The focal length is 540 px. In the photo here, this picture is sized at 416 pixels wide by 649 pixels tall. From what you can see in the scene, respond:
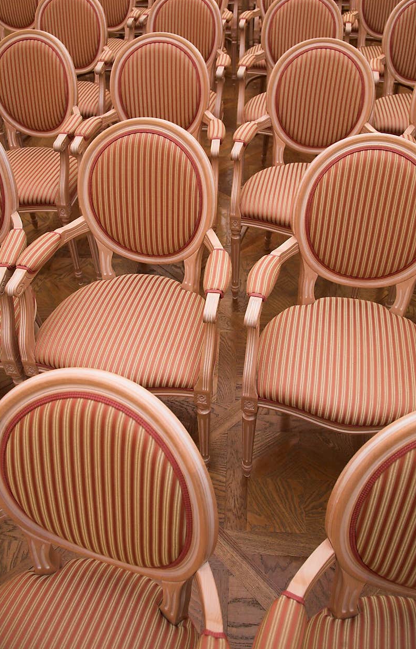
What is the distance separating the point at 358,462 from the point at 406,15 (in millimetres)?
2007

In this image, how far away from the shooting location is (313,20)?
2066mm

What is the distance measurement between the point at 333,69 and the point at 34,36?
939 mm

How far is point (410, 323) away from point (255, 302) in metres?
0.37

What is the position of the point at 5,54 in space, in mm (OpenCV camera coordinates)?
(-647, -861, 1747)

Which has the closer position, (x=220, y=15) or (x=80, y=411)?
(x=80, y=411)

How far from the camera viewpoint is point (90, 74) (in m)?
3.21

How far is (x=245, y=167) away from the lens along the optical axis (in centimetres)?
242

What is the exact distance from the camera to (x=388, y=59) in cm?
212

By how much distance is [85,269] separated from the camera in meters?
1.96

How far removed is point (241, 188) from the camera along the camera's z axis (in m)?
1.62

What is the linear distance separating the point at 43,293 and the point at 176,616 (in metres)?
1.33

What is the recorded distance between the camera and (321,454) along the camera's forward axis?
54.0 inches

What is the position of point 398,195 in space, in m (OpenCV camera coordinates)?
(0.41, -0.28, 1.16)

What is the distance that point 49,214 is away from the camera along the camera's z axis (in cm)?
220

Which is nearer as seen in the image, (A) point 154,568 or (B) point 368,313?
(A) point 154,568

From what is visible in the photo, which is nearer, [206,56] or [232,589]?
[232,589]

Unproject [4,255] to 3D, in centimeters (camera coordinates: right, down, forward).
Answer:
(-45, -15, 121)

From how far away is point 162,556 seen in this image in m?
0.70

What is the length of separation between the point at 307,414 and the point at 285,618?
0.47 metres

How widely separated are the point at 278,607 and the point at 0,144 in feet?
3.71

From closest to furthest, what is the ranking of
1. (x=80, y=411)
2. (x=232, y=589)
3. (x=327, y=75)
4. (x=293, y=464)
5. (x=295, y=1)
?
1. (x=80, y=411)
2. (x=232, y=589)
3. (x=293, y=464)
4. (x=327, y=75)
5. (x=295, y=1)

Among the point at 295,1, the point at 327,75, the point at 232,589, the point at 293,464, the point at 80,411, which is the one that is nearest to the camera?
the point at 80,411
